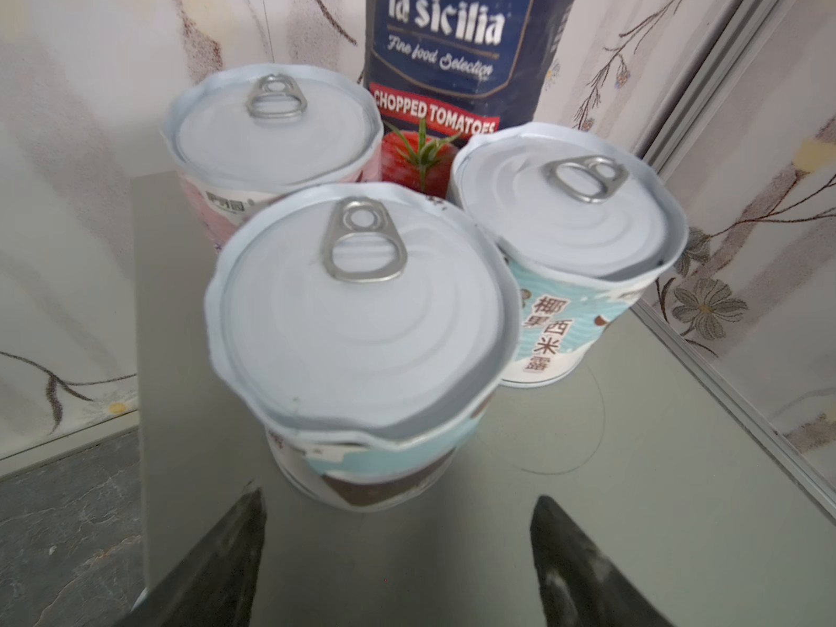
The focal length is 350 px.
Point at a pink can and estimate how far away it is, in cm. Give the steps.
Location: (272, 137)
Edge pixels: (182, 176), (370, 94)
Size in the image = sqrt((370 - 182)^2 + (176 - 94)^2) = 205 px
Real size: about 7.4 cm
Depth = focal length * real size / size in the image = 350 * 7.4 / 205 = 12.6 cm
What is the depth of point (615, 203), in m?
0.12
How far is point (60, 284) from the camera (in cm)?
33.5
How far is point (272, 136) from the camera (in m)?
0.12
